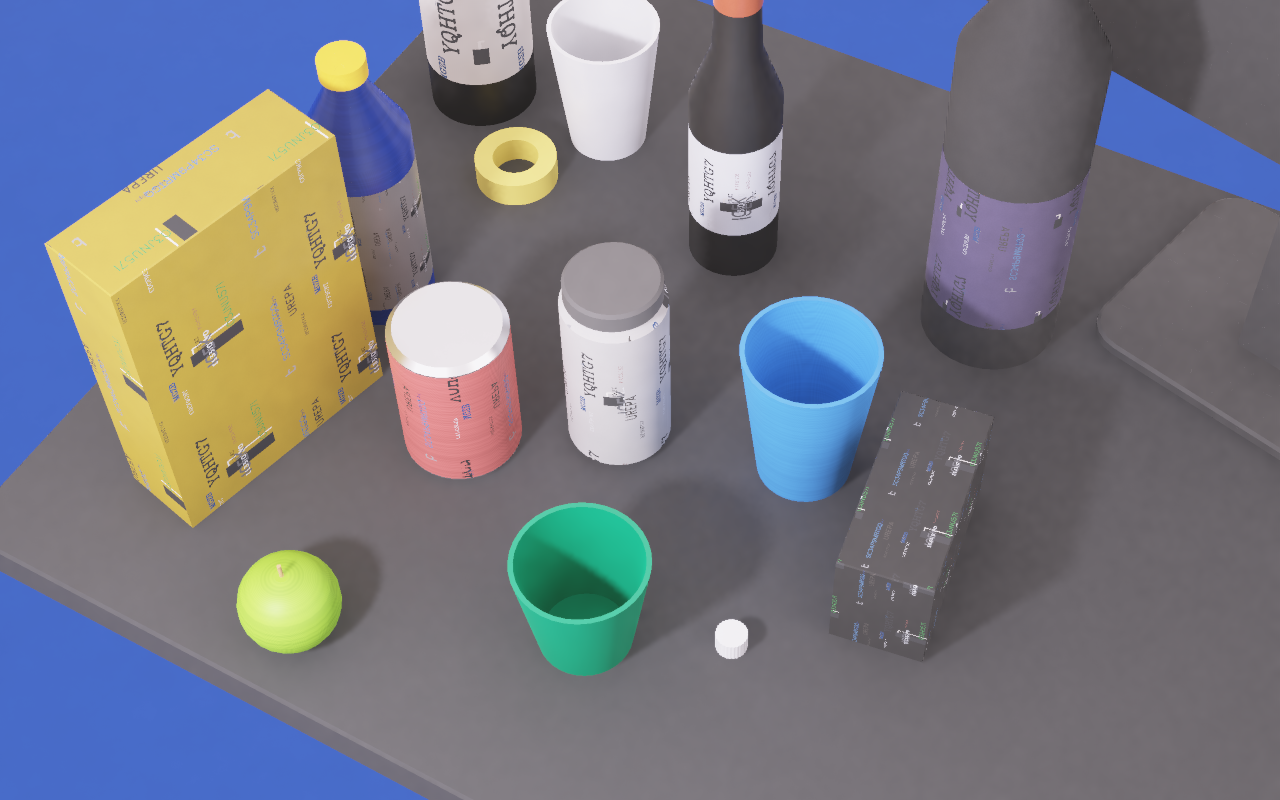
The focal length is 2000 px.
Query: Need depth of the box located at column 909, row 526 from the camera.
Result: 1122 millimetres
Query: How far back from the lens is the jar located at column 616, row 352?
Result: 1152 millimetres
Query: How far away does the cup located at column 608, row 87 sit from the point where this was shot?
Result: 1342 millimetres
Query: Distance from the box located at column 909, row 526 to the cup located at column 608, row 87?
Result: 396 millimetres
